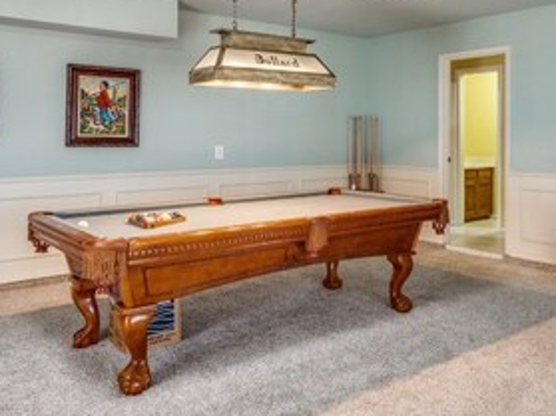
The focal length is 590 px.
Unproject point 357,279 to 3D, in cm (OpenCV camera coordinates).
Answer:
(69, 58, 503)

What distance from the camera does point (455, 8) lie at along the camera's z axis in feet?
16.6

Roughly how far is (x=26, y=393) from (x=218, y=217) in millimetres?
1254

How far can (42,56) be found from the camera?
503 cm

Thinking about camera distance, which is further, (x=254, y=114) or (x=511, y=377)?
(x=254, y=114)

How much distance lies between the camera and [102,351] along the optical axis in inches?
142

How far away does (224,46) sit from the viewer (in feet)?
11.6

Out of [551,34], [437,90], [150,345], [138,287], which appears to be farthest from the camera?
[437,90]

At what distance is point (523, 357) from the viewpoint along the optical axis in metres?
3.21

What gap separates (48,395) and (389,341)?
1.78m

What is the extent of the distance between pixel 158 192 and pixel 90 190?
0.60m

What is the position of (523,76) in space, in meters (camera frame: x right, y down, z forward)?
(2.28, -1.21, 5.09)

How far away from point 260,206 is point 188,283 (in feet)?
3.92

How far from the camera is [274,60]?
363cm

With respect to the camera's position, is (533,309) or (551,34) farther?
(551,34)

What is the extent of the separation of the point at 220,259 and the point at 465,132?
18.5ft

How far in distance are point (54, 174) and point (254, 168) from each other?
1906mm

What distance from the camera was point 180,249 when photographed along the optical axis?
2.94m

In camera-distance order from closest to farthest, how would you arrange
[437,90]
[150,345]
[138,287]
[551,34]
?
[138,287] < [150,345] < [551,34] < [437,90]

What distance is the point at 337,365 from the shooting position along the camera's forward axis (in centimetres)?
325

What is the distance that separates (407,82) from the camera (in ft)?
21.0

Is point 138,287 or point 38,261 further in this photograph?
point 38,261

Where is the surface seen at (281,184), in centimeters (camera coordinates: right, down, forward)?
(7, -28, 643)
